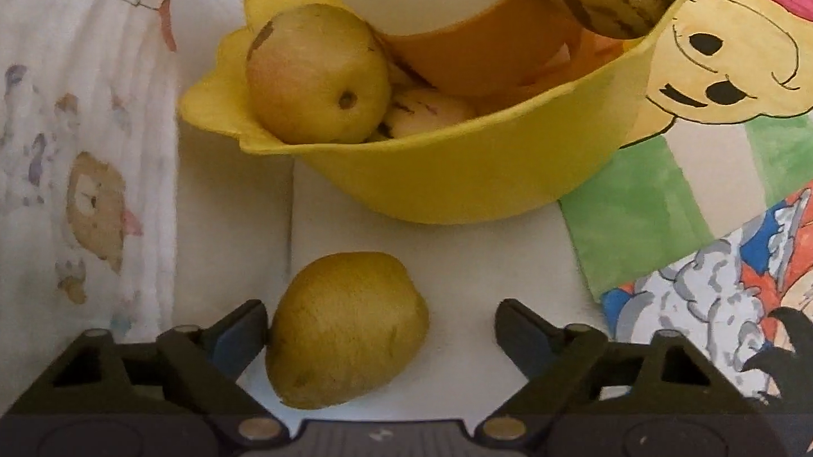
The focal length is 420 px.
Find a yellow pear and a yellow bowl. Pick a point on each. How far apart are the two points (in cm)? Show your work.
Yellow pear: pixel (351, 317), depth ≈ 13.6 cm
Yellow bowl: pixel (551, 124), depth ≈ 9.4 cm
Offset across the image ≈ 7.7 cm
Depth offset = 13.6 − 9.4 = 4.2 cm
Straight-line distance = √(offset across the image² + depth offset²) = √(7.7² + 4.2²) = 8.8 cm
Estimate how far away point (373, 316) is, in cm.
13.8
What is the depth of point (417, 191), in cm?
12.7
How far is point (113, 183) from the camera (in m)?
0.09
